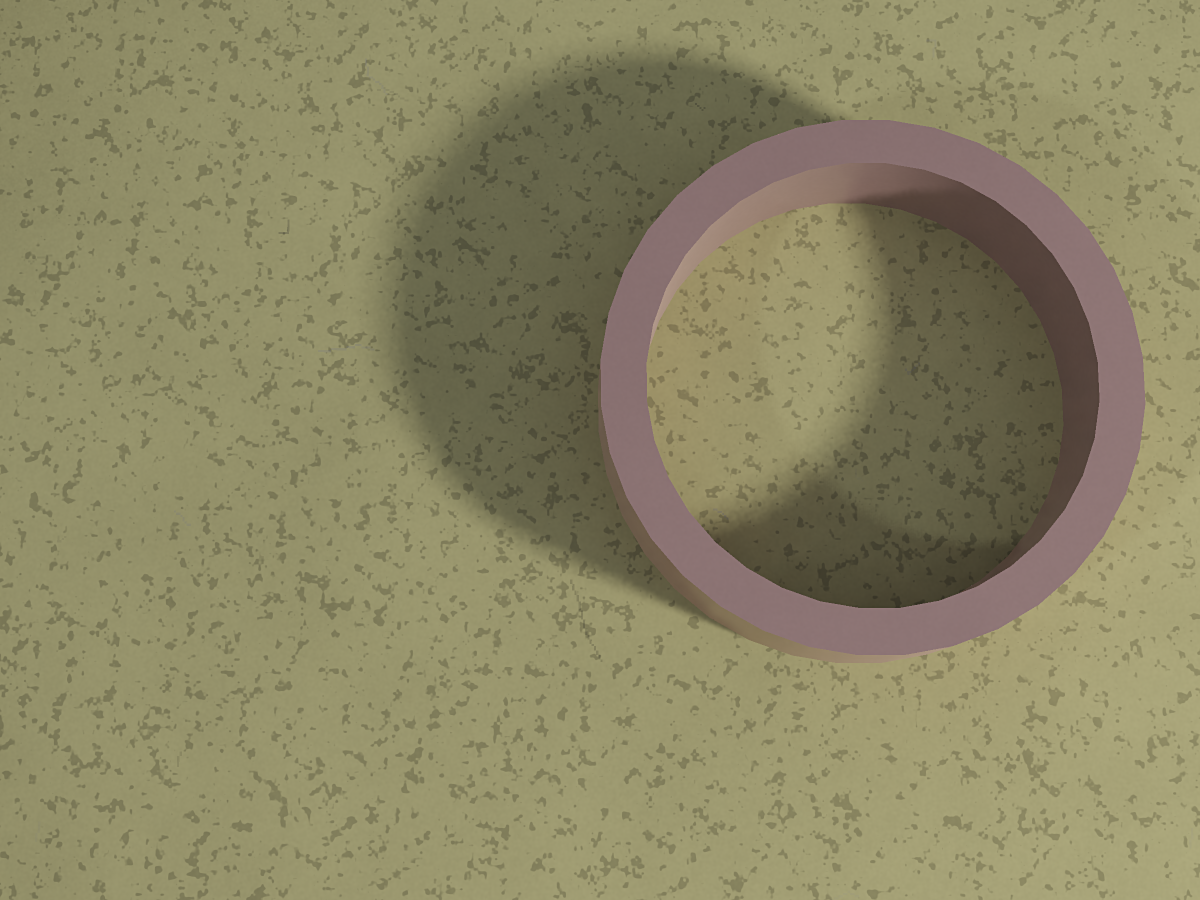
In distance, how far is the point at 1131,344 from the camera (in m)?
0.329

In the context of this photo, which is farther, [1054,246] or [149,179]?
[149,179]

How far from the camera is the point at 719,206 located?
332 mm

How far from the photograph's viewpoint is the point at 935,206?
0.349m

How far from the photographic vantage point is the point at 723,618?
334mm

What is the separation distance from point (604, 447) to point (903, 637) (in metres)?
0.061

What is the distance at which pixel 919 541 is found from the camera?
347 mm

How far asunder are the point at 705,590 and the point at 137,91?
0.140 metres

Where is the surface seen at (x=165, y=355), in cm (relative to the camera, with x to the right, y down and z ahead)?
(-7.8, -1.7, 35.0)

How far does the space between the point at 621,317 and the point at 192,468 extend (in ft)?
0.269

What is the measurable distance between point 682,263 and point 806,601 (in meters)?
0.061

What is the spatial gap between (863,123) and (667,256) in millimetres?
41

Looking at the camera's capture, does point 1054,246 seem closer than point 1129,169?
Yes

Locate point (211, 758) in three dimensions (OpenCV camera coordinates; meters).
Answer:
(-0.067, 0.053, 0.339)

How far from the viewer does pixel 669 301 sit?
352mm

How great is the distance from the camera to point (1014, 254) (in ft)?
1.135

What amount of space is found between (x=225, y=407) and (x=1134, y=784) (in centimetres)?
17.3

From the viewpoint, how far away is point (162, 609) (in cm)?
34.3

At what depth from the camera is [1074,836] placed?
34.0cm

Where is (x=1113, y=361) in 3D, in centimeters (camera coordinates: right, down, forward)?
(8.6, -1.5, 32.9)
